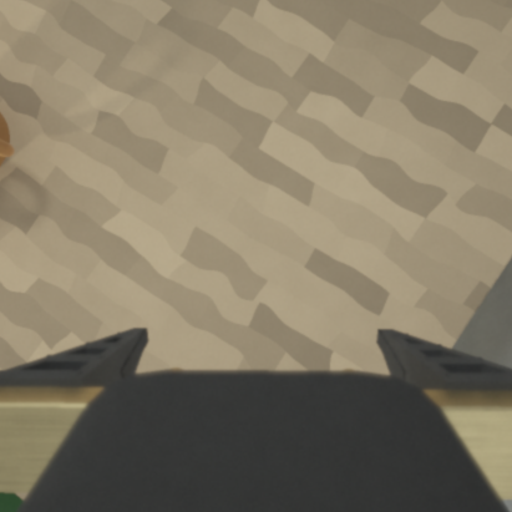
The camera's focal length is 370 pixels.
How far are the gripper fingertips from the spot at pixel <461, 249>?
A: 19.7cm
B: 42.0cm
A
